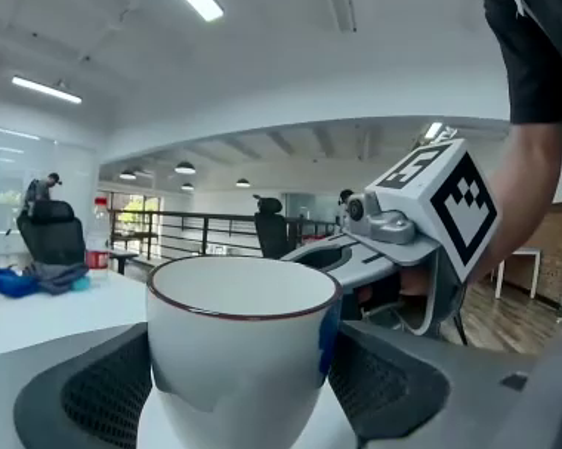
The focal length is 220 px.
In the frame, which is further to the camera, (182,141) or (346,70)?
(182,141)

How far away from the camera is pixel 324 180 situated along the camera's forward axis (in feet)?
20.193

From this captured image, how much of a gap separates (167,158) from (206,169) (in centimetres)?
107.0

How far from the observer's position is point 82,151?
363.4 cm

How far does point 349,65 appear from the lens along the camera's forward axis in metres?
2.428

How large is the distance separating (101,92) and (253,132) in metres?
3.809

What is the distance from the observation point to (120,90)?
11.399ft

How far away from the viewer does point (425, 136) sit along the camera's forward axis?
166.22 inches

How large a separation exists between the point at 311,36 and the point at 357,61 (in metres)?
0.759

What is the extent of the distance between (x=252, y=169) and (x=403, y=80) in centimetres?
456.5

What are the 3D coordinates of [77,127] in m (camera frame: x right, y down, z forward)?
(-4.399, -2.142, 3.420)

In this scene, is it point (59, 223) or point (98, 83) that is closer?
point (59, 223)

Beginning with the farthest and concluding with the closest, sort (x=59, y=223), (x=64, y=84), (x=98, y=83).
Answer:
(x=98, y=83) → (x=64, y=84) → (x=59, y=223)

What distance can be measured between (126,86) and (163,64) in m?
1.106

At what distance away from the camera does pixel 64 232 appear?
1.171 meters

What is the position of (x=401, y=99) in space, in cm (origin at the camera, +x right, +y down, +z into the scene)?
(145.2, -143.2, 229.8)

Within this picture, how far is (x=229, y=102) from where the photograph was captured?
297.6 centimetres

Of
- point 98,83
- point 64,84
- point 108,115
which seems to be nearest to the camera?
point 64,84

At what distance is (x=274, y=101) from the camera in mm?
2771

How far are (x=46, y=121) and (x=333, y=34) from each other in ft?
17.997

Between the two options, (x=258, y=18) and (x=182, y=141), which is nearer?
(x=258, y=18)

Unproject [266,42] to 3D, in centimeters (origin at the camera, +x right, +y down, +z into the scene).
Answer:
(-12.2, -268.1, 270.4)

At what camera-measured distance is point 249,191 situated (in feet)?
20.021
